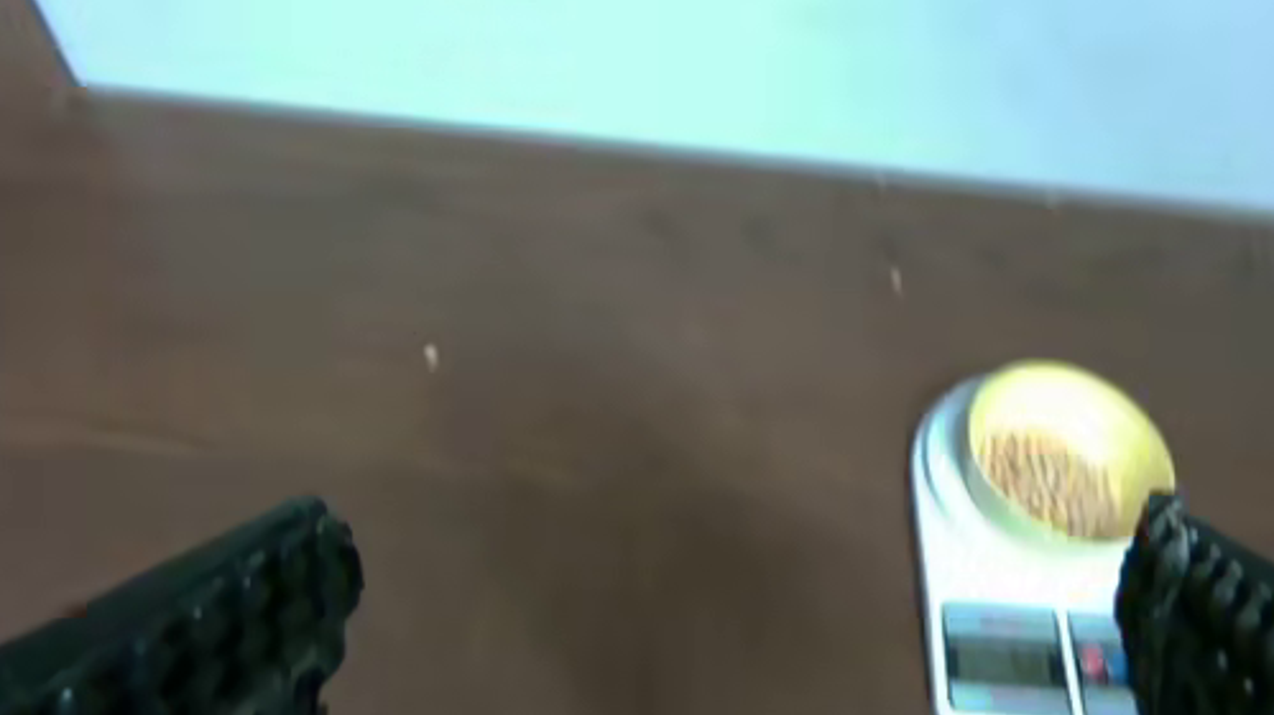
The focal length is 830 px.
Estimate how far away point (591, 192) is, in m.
0.71
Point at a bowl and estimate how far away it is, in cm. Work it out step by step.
Location: (1037, 397)
Endpoints: (968, 454), (1170, 454)
Apparent size = 1170 - 968 = 202 px
Real size ≈ 11.5 cm
Distance = focal length · real size / apparent size = 830 · 11.5 / 202 = 47.3 cm
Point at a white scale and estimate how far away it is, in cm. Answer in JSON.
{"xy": [1027, 660], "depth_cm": 44.8}
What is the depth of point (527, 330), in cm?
59.3
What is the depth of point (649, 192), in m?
0.72
